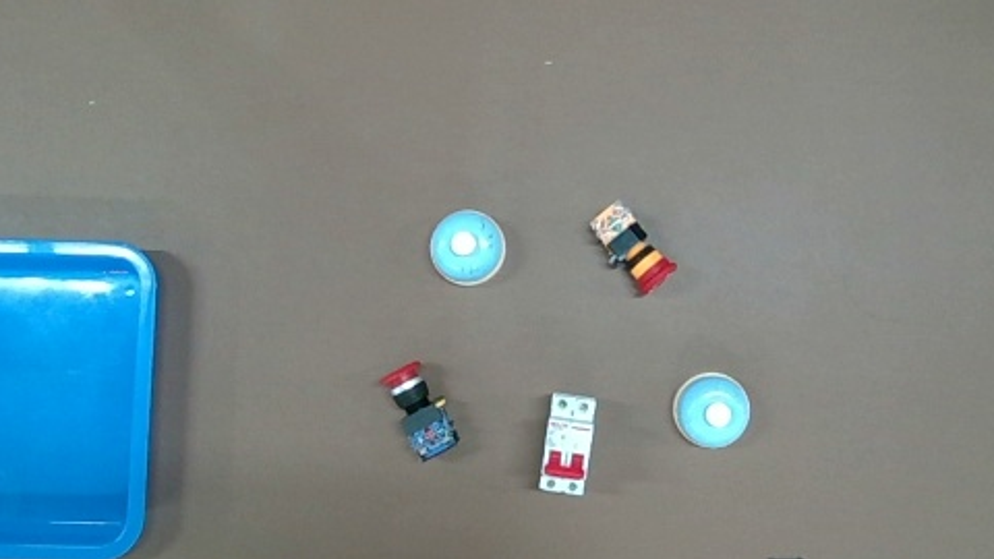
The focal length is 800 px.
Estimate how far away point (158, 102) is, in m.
0.702
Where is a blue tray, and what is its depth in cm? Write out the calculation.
Pixel: (32, 328)
Endpoints: (35, 241), (35, 557)
Apparent size = 557 − 241 = 316 px
True size ≈ 26.0 cm
Distance = focal length × true size / apparent size = 800 × 26.0 / 316 = 65.8 cm
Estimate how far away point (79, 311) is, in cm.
68.8
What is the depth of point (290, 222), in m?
0.696
